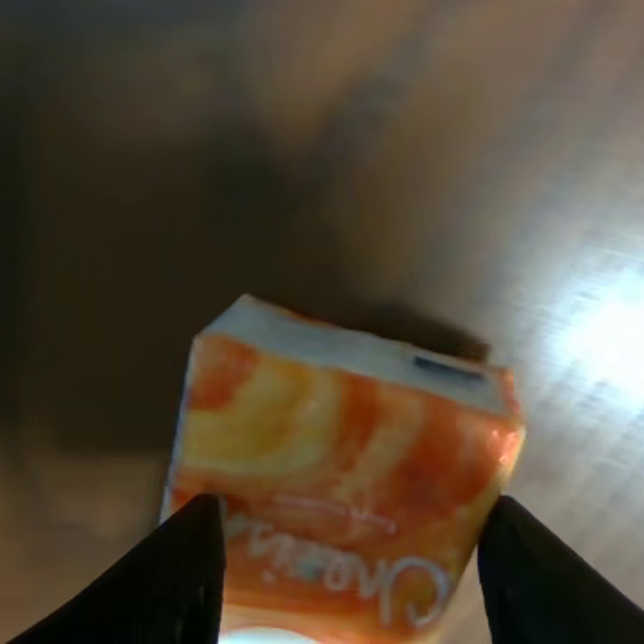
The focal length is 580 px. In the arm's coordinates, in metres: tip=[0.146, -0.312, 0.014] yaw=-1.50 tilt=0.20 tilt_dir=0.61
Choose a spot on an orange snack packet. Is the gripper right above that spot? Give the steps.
Orange snack packet: pixel (351, 432)
Spot straight below the gripper: (340, 528)
Error right in the picture ~ 0.001 m
Error up in the picture ~ 0.019 m
Picture right, in the arm's axes = (cos(yaw), sin(yaw)) = (cos(-1.50), sin(-1.50)) = (0.071, -0.997)
Picture up, in the arm's axes = (-sin(yaw), cos(yaw)) = (0.997, 0.071)
Move = error right * picture right + error up * picture up = 0.001 * (0.071, -0.997) + 0.019 * (0.997, 0.071) = (0.019, 0.000) m
Target = tip + move = (0.146, -0.312) + (0.019, 0.000) = (0.165, -0.312) m
Length of the move = sqrt(0.019**2 + 0.000**2) = 0.019 m
Lined up (within 0.02 m)? 0.019 < 0.02, so yes
